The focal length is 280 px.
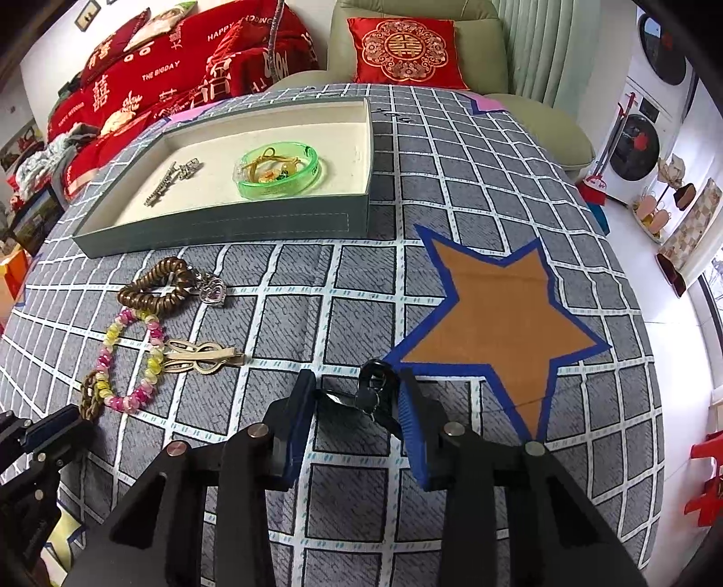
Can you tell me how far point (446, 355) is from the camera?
0.440ft

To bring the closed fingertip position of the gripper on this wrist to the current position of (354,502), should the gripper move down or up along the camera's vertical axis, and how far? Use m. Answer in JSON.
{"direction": "down", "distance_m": 0.048}

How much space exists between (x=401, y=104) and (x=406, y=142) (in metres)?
0.148

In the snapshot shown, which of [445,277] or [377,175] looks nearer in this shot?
[445,277]

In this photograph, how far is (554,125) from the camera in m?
0.496

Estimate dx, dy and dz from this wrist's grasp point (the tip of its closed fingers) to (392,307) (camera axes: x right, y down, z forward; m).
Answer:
(0.020, -0.037, 0.020)

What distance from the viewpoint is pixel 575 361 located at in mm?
127

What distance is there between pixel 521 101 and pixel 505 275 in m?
0.935

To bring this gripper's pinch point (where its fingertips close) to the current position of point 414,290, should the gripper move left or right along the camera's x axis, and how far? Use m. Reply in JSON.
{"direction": "right", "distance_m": 0.033}

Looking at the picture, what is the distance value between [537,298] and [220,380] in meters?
0.194

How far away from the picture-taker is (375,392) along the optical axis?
113mm

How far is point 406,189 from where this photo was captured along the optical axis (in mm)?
204

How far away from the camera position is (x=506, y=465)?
6.1 centimetres

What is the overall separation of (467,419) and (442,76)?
1048 millimetres

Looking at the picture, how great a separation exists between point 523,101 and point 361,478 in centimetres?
107.5

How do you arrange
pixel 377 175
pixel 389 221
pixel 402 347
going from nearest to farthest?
1. pixel 402 347
2. pixel 389 221
3. pixel 377 175

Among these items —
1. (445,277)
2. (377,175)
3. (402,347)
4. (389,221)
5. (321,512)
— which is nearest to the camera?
(321,512)

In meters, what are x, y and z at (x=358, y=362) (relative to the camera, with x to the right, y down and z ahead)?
(0.002, 0.026, 0.134)

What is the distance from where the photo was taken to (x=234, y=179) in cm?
19.1

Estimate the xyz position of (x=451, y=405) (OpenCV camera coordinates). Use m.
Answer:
(0.047, 0.046, 0.121)

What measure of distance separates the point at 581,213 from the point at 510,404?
0.737 feet

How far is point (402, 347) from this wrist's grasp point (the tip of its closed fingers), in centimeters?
3.0

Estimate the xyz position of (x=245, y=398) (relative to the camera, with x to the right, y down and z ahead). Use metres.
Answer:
(-0.053, 0.044, 0.125)

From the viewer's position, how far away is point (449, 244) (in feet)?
0.564

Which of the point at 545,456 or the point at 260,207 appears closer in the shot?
the point at 545,456

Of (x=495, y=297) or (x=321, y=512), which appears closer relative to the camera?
(x=321, y=512)

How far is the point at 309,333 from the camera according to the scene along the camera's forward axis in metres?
0.142
